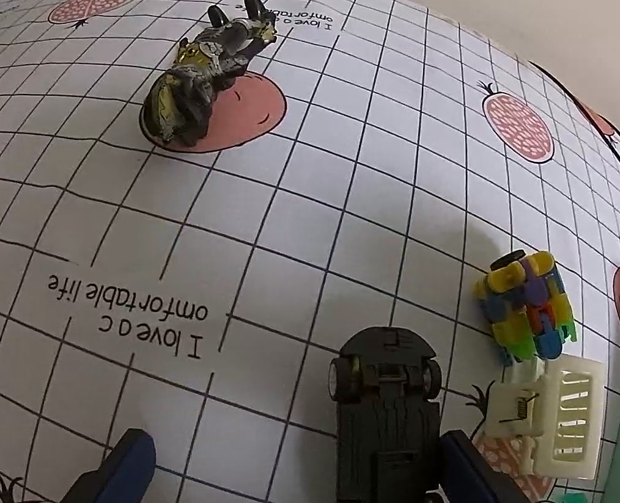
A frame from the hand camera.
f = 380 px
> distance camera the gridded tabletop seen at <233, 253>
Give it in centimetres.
Looks like 14.1cm.
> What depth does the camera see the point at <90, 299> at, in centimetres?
Maybe 12.2cm.
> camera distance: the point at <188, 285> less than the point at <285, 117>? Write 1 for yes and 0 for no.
1
